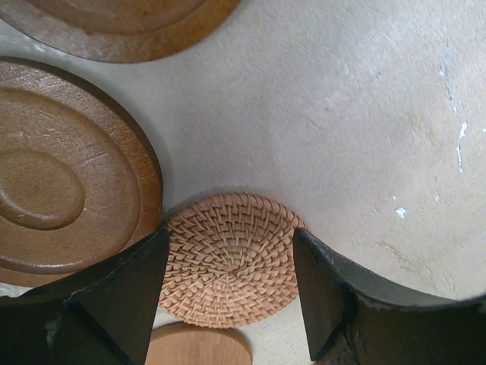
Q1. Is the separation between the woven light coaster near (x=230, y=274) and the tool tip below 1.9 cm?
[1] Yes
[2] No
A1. 2

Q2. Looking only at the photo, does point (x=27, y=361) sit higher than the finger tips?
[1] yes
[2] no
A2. 2

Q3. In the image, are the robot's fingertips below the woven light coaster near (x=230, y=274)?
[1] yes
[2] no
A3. 2

